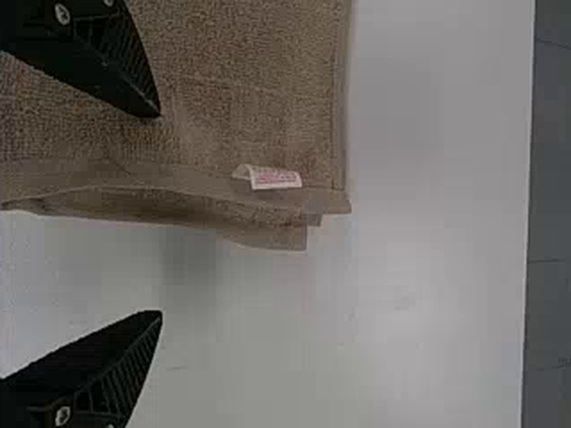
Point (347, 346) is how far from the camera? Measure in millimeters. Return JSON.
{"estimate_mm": 252}

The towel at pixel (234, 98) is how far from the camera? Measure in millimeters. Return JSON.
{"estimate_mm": 213}

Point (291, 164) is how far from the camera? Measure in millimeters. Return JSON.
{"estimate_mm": 223}

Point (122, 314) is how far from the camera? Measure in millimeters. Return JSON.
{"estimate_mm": 212}

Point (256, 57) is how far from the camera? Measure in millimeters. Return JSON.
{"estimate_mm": 216}

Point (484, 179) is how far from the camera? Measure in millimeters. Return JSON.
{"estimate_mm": 283}

